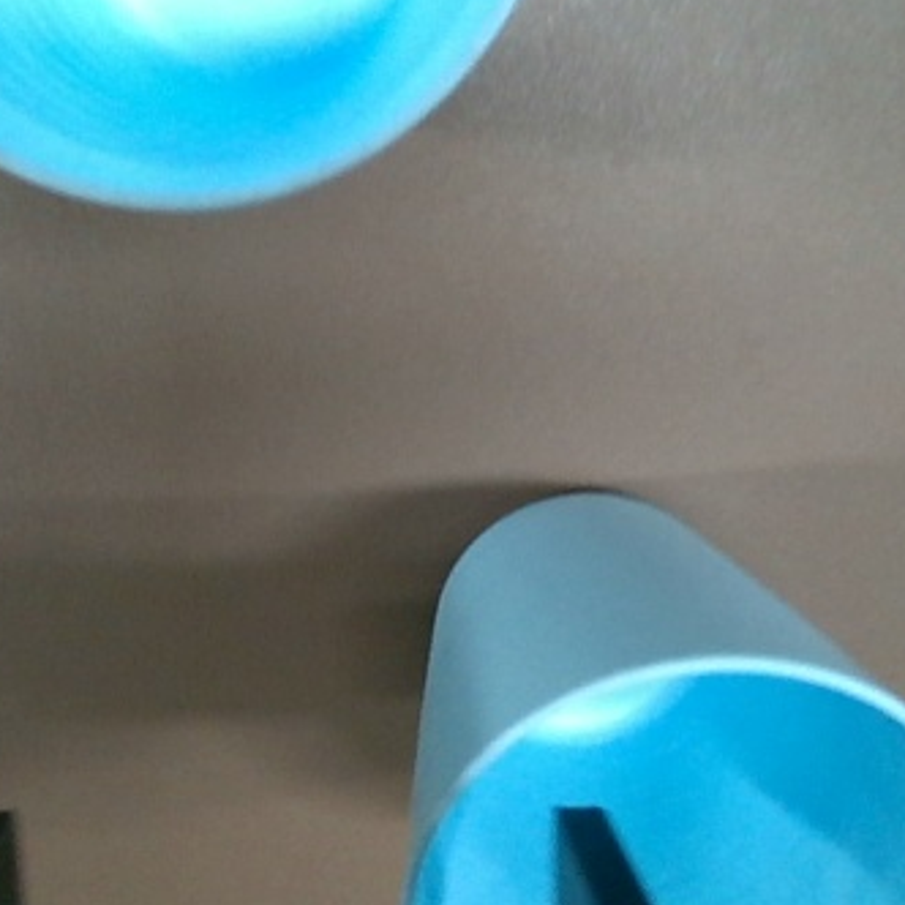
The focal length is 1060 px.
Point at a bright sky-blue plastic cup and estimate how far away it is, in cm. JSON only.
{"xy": [620, 671], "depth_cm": 12.2}
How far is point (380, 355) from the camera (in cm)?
19.6
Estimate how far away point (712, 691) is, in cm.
19.5
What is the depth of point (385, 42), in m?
0.146
